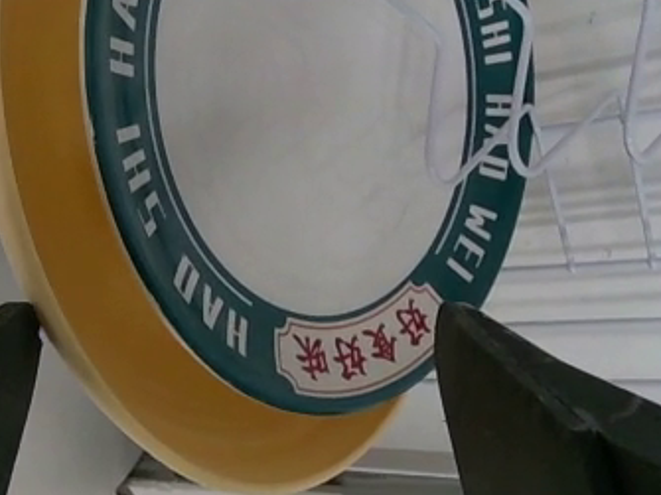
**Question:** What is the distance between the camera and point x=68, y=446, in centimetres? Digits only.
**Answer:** 57.0

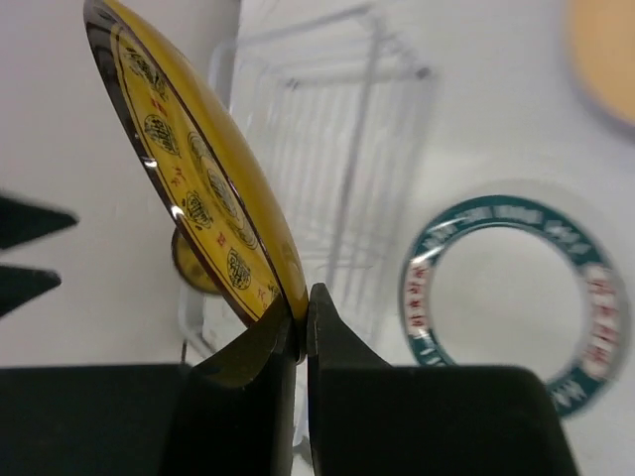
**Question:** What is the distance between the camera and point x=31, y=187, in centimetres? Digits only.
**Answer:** 63.1

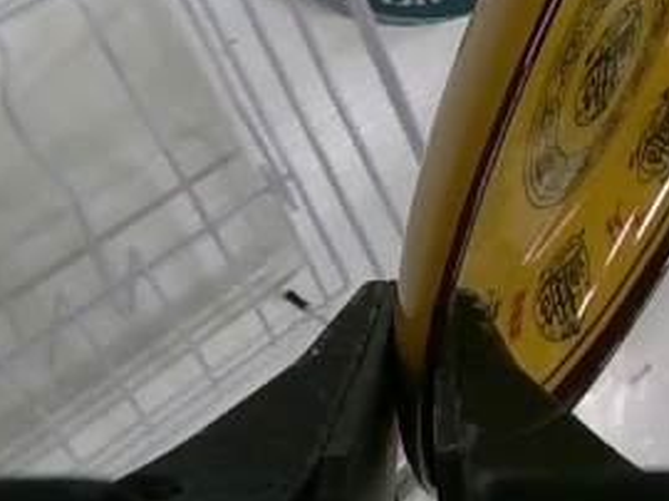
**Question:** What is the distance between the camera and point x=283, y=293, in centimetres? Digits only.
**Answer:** 44.6

